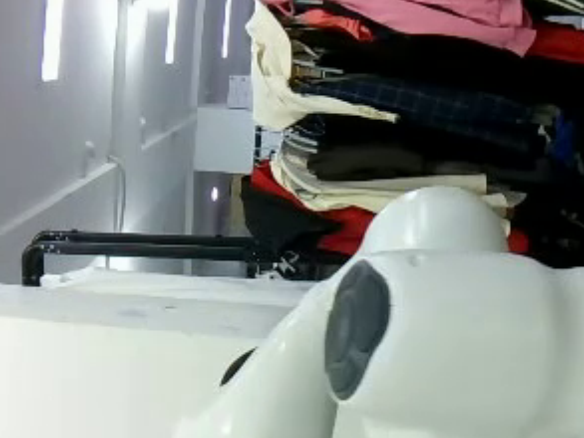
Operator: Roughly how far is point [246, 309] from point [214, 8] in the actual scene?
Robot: 404.1 cm
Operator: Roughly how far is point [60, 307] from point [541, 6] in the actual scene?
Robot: 151.6 cm
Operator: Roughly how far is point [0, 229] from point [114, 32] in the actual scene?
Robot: 144.7 cm
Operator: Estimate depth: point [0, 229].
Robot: Approximately 264.8 cm.
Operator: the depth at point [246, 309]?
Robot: I'd say 205.0 cm.
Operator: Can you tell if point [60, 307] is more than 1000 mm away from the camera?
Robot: yes
